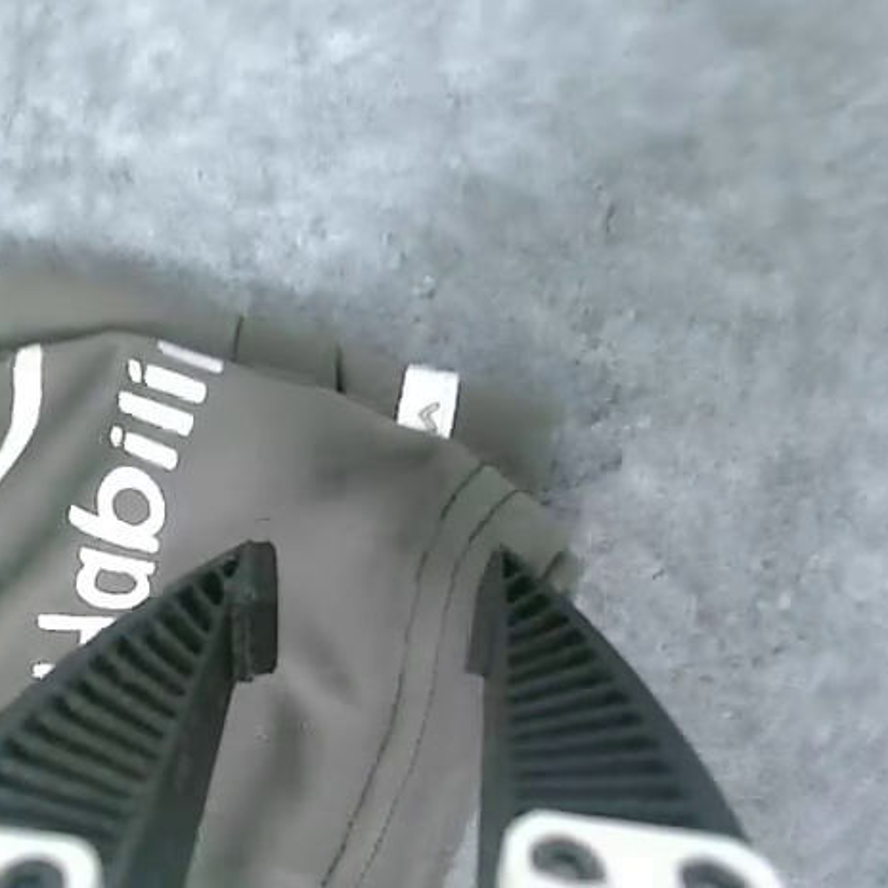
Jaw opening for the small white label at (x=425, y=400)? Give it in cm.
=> 1.1 centimetres
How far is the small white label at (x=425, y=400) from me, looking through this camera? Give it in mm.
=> 160 millimetres
